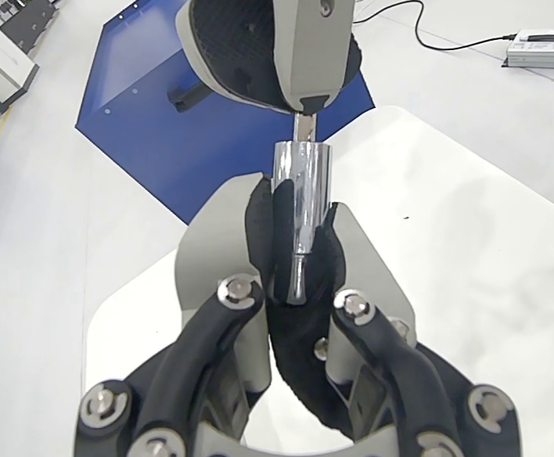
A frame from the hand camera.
Prompt: Depth estimate for the point at x=407, y=103, please. Answer in a sentence.
Response: The point at x=407, y=103 lies at roughly 146.2 centimeters from the camera.

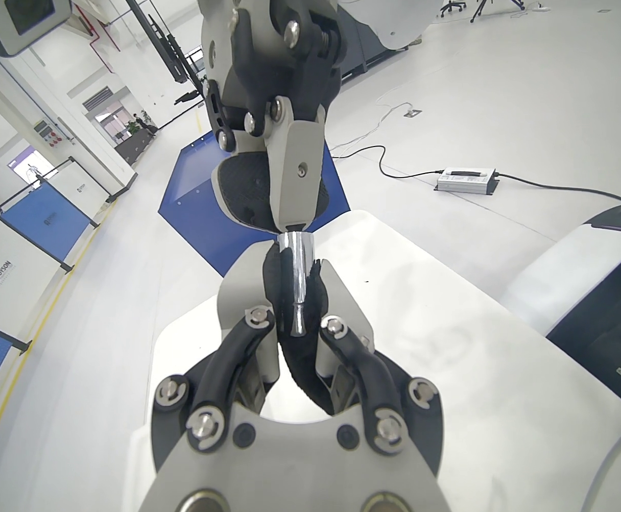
Prompt: Depth estimate for the lock at x=296, y=286, please. Answer in a sentence.
Response: The lock at x=296, y=286 lies at roughly 11.3 centimeters from the camera.

